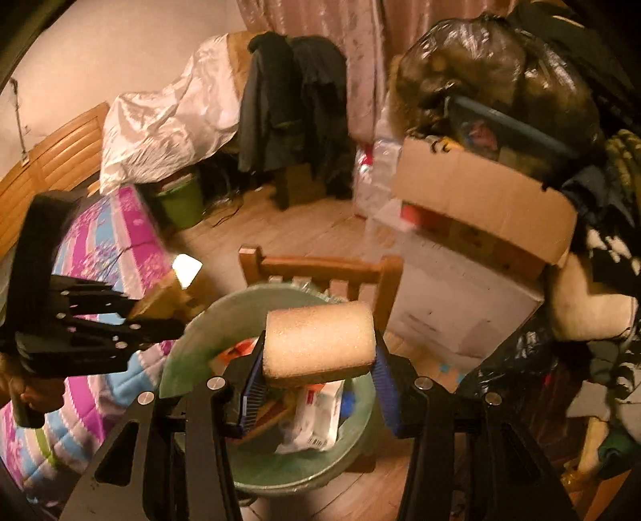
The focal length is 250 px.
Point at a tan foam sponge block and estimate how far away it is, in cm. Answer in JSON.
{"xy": [317, 344], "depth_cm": 10.4}
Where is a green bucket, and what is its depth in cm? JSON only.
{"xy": [183, 205], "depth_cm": 127.1}
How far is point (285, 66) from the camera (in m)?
0.78
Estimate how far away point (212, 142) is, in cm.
117.5
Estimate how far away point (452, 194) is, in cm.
39.5
